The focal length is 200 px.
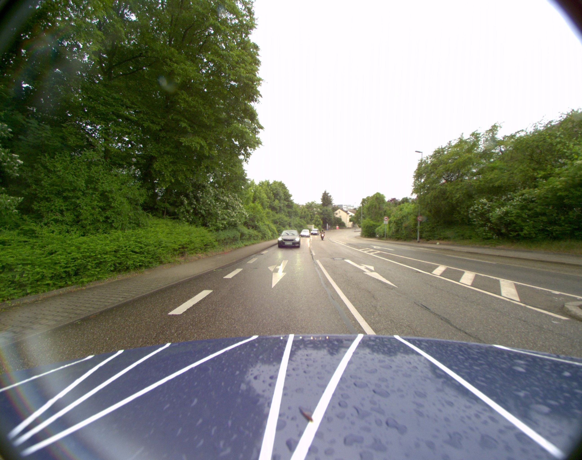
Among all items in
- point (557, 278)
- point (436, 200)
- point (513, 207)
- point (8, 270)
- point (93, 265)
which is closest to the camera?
point (8, 270)

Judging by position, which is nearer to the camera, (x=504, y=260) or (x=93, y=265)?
(x=93, y=265)

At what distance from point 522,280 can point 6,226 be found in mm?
14507

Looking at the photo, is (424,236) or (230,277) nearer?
(230,277)

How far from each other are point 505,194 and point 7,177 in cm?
2525

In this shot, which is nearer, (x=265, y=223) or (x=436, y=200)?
(x=436, y=200)

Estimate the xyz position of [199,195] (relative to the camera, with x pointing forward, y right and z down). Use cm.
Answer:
(1219, -556, -216)

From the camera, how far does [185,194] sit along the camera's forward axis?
472 inches

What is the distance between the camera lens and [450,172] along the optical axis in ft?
58.2

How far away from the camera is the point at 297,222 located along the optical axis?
193 feet

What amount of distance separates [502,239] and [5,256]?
79.4 ft

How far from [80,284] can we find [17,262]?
1.32 metres

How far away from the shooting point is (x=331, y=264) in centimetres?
1028

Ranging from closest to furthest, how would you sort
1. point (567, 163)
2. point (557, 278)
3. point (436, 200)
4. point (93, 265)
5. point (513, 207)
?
point (93, 265)
point (557, 278)
point (567, 163)
point (513, 207)
point (436, 200)

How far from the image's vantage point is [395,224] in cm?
2791

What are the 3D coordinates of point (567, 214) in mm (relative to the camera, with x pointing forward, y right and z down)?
(10914, 14689, -934)

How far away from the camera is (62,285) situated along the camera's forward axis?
16.5ft

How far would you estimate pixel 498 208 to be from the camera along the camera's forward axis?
14.0 metres

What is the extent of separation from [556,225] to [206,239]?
762 inches

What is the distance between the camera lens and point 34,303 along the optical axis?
443 cm

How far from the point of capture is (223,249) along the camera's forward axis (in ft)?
41.9

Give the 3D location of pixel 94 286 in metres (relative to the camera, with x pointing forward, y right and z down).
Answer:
(5.57, -5.38, 1.47)

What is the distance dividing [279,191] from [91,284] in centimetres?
4699
